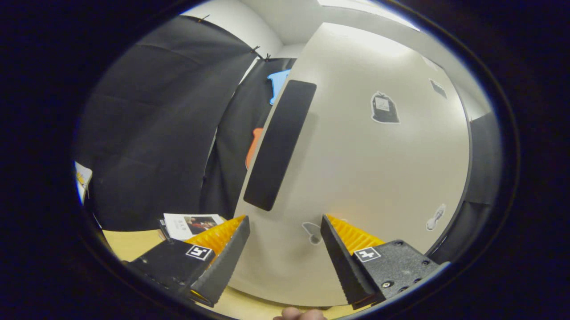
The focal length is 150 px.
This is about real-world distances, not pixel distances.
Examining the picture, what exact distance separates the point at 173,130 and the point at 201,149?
0.22 meters

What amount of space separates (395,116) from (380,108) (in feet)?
0.08

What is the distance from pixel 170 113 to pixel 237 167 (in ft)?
1.71

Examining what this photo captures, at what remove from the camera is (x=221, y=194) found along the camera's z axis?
76.3cm

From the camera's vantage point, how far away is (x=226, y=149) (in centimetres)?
77.0

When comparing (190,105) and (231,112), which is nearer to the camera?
(190,105)

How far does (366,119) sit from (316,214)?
14.3cm

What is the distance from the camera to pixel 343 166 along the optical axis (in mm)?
152

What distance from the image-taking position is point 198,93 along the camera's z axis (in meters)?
0.58

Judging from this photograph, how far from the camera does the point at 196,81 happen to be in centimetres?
56.4

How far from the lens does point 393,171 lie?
13.7cm

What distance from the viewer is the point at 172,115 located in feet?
1.70

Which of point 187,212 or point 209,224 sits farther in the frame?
point 187,212

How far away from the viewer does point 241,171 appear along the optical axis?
747mm

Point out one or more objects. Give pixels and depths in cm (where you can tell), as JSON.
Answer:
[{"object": "dark vertical handle", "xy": [279, 146]}, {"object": "closed cabinet door", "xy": [378, 178], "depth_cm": 14.1}]

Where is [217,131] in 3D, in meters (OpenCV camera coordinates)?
(-0.414, -0.219, 0.781)

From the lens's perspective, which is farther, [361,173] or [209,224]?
[209,224]

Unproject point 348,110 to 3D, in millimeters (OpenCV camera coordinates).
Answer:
(77, -74, 153)
